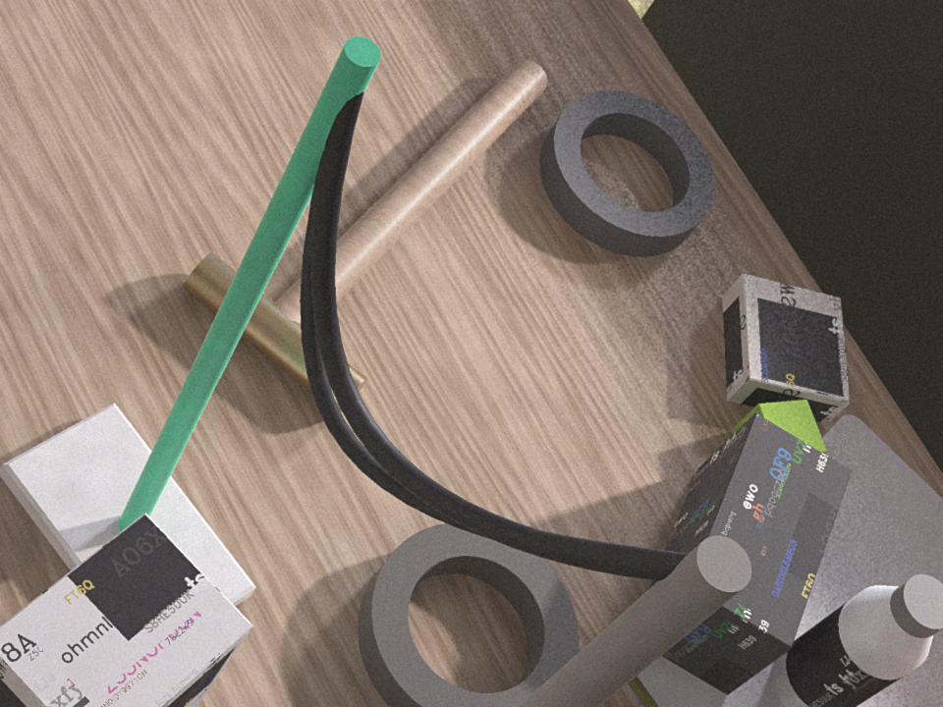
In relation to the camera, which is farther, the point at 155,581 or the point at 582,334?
the point at 582,334

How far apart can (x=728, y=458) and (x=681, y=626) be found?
41.6cm

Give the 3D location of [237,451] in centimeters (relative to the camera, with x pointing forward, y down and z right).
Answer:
(97.4, 5.2, -12.5)

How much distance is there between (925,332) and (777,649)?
726 millimetres

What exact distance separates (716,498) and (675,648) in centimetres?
8.5

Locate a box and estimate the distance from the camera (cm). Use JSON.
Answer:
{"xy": [778, 535], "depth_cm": 98.1}

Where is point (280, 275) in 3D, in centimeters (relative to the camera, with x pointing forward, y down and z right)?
(104.0, -4.5, -10.9)

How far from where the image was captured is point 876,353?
5.491 feet

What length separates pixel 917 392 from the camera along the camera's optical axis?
5.398 feet

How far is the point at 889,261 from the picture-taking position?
1627mm

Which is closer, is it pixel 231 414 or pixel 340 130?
pixel 340 130

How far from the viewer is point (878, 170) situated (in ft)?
5.269

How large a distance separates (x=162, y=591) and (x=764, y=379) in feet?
1.529

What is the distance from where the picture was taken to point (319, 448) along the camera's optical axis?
39.08 inches

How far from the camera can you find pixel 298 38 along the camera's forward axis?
1.133m

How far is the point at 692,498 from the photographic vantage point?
1047 millimetres

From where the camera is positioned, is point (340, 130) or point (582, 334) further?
point (582, 334)

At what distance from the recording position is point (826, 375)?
1.111 metres
